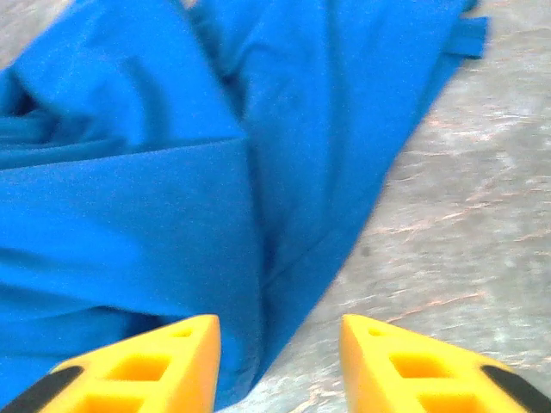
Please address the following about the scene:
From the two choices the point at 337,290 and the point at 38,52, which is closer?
the point at 337,290

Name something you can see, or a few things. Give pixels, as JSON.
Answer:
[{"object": "t-shirt", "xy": [171, 171]}]

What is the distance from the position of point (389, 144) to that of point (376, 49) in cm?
7.2

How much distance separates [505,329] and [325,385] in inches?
4.24

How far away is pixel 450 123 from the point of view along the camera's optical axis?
0.22m

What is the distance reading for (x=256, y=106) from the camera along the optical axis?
0.777 ft

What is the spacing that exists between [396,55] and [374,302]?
0.534 ft

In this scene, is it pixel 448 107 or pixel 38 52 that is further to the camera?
pixel 38 52

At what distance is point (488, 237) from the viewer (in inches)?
7.85

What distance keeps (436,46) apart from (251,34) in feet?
0.44

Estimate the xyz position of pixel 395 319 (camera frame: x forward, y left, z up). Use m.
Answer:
(0.201, -0.070, -0.070)

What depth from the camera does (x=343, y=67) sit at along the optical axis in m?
0.23

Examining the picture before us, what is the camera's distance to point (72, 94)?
23.9 cm

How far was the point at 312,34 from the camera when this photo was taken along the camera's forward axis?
0.806 feet

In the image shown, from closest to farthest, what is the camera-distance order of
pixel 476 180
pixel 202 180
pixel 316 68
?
pixel 202 180, pixel 476 180, pixel 316 68

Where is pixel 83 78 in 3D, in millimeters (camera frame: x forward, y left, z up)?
(237, 139, 89)

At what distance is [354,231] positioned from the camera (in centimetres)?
21.3

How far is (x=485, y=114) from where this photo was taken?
0.22m
